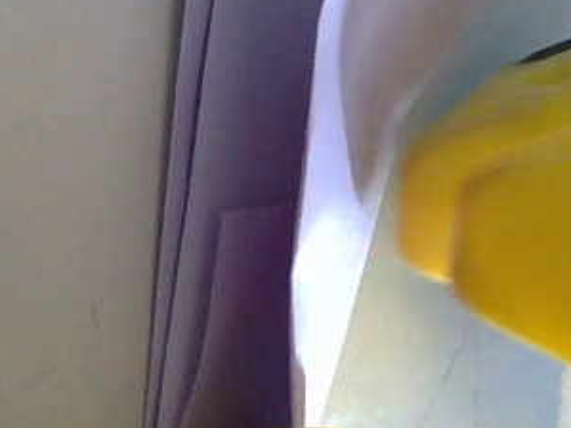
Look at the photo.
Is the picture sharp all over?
No, it is soft and grainy, and some parts are clearly blurred.
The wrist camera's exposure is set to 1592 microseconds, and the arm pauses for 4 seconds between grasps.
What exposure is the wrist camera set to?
1592 microseconds
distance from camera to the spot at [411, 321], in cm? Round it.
13 centimeters
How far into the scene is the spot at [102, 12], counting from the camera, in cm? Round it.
7 centimeters
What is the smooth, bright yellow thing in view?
It looks like a rounded yellow part, possibly a gripper finger, but it's too close and blurry to be certain.
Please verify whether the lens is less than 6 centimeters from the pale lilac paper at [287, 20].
Nope
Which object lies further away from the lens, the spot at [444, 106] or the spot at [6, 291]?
The spot at [444, 106]
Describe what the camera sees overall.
This is a close-up of thin purple and pale lilac sheets, some folded or overlapping, running from top to bottom. A blurry yellow object comes in from the right, and a plain pale surface fills the left side.
